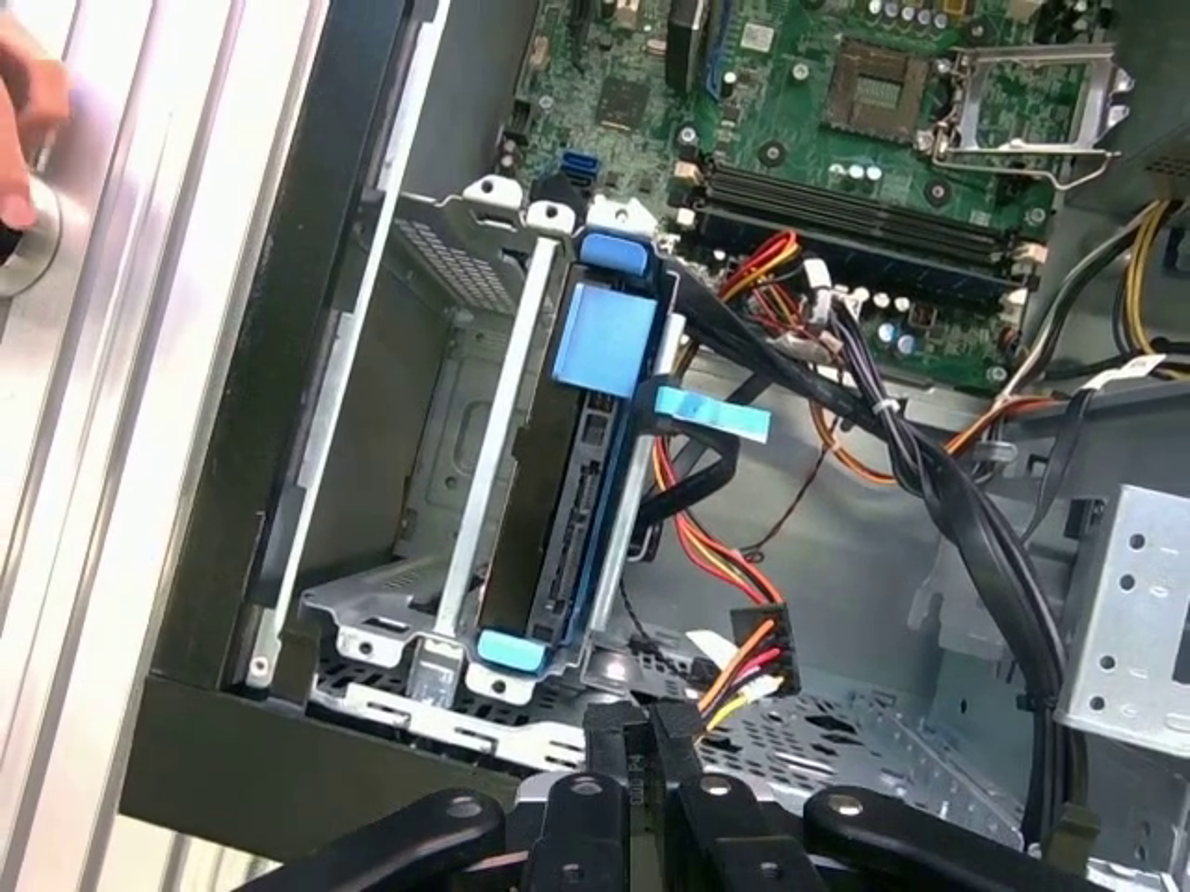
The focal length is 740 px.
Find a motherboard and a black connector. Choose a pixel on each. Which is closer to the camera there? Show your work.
Motherboard: pixel (750, 119), depth: about 33.1 cm
Black connector: pixel (746, 621), depth: about 20.0 cm
Depths: 20.0 < 33.1
Answer: black connector
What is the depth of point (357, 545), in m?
0.278
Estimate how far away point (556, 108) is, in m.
0.335
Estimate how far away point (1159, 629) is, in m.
0.175
